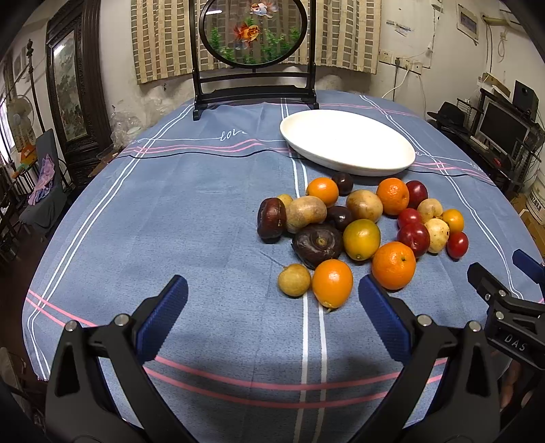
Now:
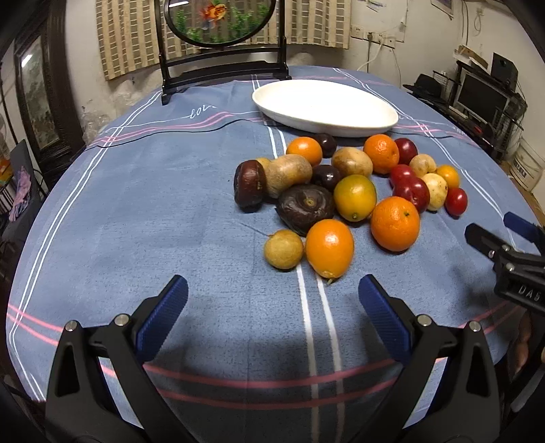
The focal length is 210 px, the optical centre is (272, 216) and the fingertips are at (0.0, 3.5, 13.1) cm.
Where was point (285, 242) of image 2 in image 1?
[296, 275]
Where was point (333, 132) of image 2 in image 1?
[352, 171]
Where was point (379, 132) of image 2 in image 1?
[396, 172]
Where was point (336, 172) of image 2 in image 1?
[348, 214]
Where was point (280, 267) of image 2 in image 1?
[290, 295]
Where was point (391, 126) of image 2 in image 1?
[408, 166]
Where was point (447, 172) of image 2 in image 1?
[452, 216]
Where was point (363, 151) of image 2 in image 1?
[376, 194]
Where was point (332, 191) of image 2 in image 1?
[342, 232]
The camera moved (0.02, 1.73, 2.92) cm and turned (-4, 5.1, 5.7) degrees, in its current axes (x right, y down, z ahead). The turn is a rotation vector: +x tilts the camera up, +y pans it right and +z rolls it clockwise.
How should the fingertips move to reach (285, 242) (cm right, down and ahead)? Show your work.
Same point in image 1: (296, 275)
Lens distortion: too large to triangulate
Depth: about 13.6 cm
Right of the camera = (x - centre x) * depth / focal length = (285 - 272) * 13.6 / 210 = 0.8 cm
Down from the camera = (y - centre y) * depth / focal length = (242 - 216) * 13.6 / 210 = 1.7 cm
Offset = (right, down, depth) - fingertips = (0.8, 1.7, 13.6) - (0.0, 3.5, 13.1) = (0.8, -1.8, 0.5) cm
Is that point where the fingertips would close? maybe
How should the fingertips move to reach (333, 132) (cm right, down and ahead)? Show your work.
Same point in image 1: (352, 171)
Lens distortion: too large to triangulate
Depth: about 24.6 cm
Right of the camera: about 7.8 cm
Down from the camera: about -10.8 cm
Offset = (right, down, depth) - fingertips = (7.8, -10.8, 24.6) - (0.0, 3.5, 13.1) = (7.8, -14.3, 11.5) cm
Is that point where the fingertips would close? no
